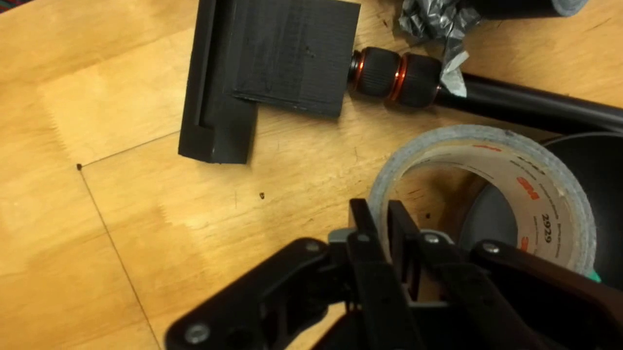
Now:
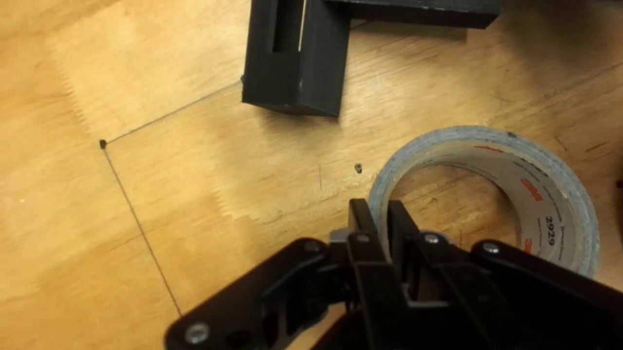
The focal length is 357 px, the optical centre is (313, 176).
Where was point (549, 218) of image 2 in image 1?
moved
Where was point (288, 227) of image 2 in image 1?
[212, 233]
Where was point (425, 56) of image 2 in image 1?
[309, 124]
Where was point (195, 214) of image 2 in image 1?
[146, 221]
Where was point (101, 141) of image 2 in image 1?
[78, 164]
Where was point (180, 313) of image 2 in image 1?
[133, 289]
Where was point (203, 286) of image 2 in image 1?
[150, 271]
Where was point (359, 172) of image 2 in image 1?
[262, 198]
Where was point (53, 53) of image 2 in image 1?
[42, 98]
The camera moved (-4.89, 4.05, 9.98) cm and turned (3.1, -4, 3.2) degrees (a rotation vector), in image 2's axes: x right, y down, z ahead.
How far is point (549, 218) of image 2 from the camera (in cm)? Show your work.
In image 1: it moved, so can't triangulate
Depth by eye ≈ 17.3 cm
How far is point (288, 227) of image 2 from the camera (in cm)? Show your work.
In image 1: (212, 233)
Lens distortion: small
With the camera's turn undone = (212, 233) rotated by (-3.1, 4, -3.2) degrees = (241, 257)
Shift in x = 241 - 288 = -47 px
Pixels from centre = 241 - 313 = -72 px
Depth = (focal length × move right - pixels from centre × move ahead) / shift = (357 × (-4.89) - (-72) × 9.98) / (-47) = (-1745.73 - (-718.56)) / (-47) = -1027.17 / (-47) = 21.9 cm
